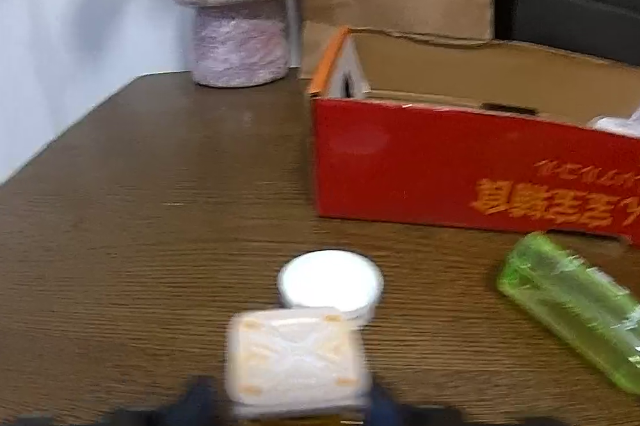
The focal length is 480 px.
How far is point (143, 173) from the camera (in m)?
0.333
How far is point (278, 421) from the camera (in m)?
0.138
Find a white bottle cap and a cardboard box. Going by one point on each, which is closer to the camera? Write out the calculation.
White bottle cap: pixel (344, 281), depth ≈ 20.1 cm
Cardboard box: pixel (429, 130), depth ≈ 22.2 cm
Comparison: 20.1 < 22.2
Answer: white bottle cap
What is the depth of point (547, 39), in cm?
38.9
